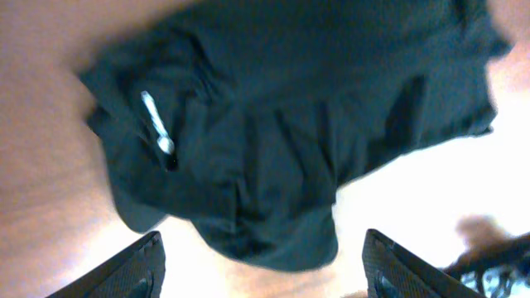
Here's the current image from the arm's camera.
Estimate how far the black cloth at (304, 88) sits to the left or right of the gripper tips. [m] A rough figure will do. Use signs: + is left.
-0.05
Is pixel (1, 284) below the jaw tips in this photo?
yes
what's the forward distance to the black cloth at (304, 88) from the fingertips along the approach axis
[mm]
278
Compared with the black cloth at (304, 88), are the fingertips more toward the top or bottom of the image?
bottom
